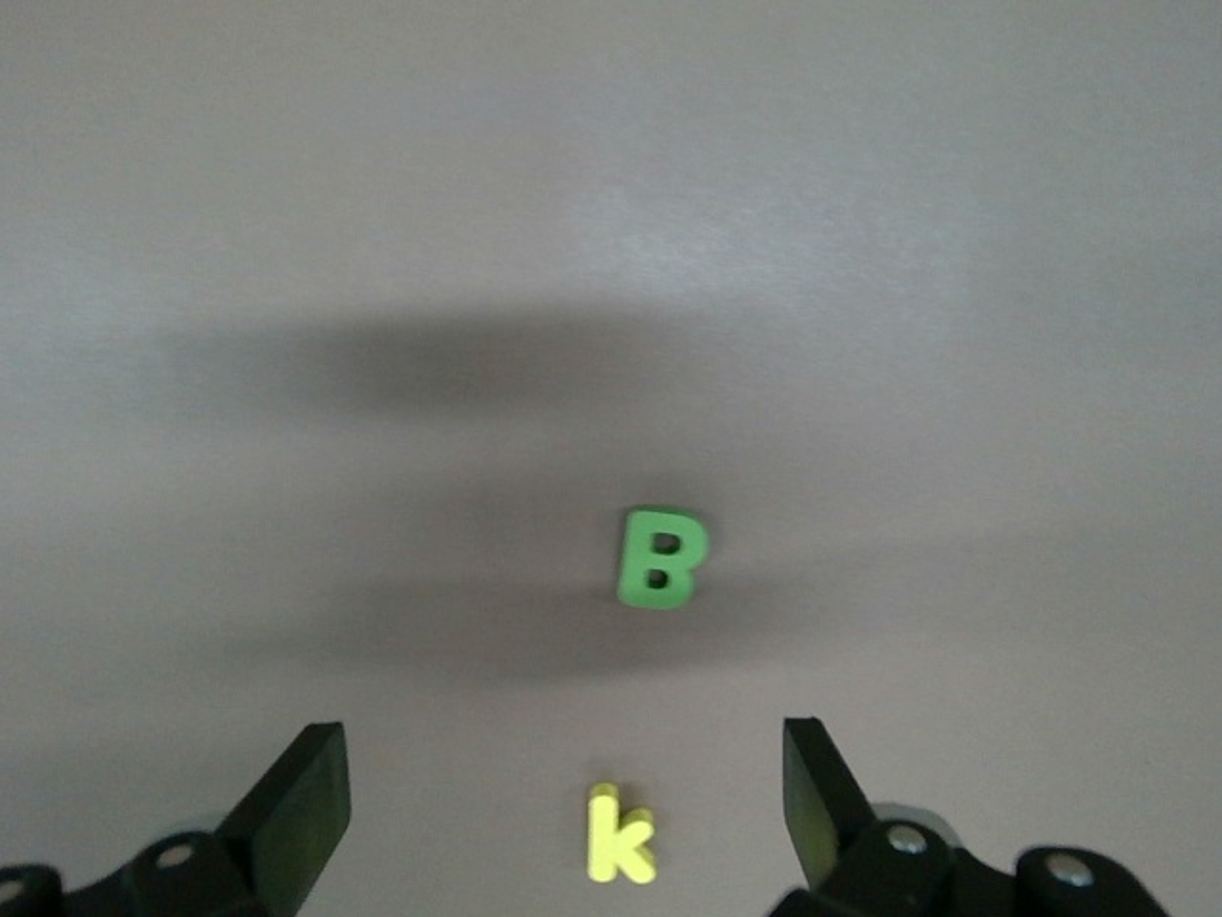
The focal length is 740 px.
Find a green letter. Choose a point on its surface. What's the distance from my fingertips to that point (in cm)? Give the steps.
Where the fingertips would meet: at (566, 730), depth ~ 16.4 cm
Green letter: at (663, 539), depth ~ 23.2 cm
Forward = object depth - fingertip depth = 23.2 - 16.4 = 6.8 cm
Right of the fingertips ~ 2.6 cm
Down from the fingertips ~ -3.5 cm
Total distance = sqrt(forward**2 + right**2 + down**2) = sqrt(6.8**2 + 2.6**2 + (-3.5)**2) = 8.1 cm
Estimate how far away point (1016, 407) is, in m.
0.226
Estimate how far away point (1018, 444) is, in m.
0.228
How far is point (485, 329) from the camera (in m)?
0.222
